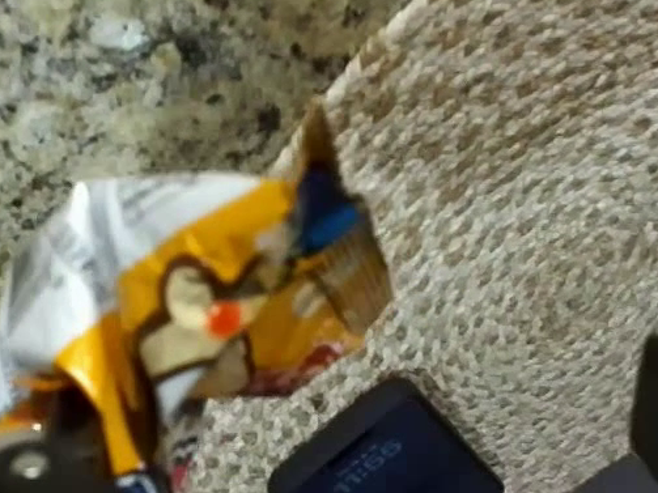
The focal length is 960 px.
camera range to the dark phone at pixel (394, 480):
41.1 cm
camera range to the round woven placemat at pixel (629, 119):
36.1 cm
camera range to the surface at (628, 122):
36.2 cm
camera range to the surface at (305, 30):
26.2 cm
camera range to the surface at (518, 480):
51.0 cm
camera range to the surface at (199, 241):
14.6 cm
